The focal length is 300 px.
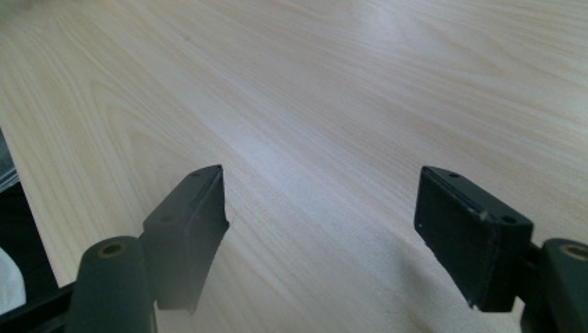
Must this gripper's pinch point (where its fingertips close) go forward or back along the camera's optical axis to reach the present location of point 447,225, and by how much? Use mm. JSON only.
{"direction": "back", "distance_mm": 31}

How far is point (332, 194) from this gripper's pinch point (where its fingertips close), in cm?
3.5

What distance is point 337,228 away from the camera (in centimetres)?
13.6

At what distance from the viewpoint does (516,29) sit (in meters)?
0.182

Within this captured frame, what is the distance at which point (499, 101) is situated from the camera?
0.512ft

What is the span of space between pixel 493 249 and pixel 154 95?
21.5 cm

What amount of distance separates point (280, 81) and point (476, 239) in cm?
15.4

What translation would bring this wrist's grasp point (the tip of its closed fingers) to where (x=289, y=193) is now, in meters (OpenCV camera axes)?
(-0.011, 0.007, 0.038)

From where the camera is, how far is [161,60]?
0.769 ft

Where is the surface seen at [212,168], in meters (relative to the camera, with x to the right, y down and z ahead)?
(-0.026, 0.001, 0.098)

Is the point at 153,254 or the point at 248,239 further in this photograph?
the point at 248,239

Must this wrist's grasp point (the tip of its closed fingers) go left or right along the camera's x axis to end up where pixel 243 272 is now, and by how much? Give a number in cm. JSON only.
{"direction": "left", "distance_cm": 3.1}

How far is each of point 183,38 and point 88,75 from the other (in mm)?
83

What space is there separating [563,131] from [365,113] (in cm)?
9.2

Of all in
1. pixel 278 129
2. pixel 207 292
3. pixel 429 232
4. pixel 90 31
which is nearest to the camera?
pixel 429 232

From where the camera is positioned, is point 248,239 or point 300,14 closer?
point 248,239

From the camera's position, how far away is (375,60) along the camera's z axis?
0.190 metres

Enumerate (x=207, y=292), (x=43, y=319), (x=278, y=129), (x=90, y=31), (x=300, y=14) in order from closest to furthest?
(x=43, y=319) → (x=207, y=292) → (x=278, y=129) → (x=300, y=14) → (x=90, y=31)

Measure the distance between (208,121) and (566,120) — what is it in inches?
7.44

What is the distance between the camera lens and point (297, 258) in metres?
0.132

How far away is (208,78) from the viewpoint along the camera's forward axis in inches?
8.32

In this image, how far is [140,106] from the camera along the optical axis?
0.685 feet

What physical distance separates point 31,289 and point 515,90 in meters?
0.349

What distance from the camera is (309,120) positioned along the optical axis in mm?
173

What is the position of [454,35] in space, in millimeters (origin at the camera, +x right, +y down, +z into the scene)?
(101, -83, 189)

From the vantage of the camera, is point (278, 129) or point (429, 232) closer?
point (429, 232)

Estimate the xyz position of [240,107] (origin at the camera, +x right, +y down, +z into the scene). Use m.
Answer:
(-0.033, -0.037, 0.189)
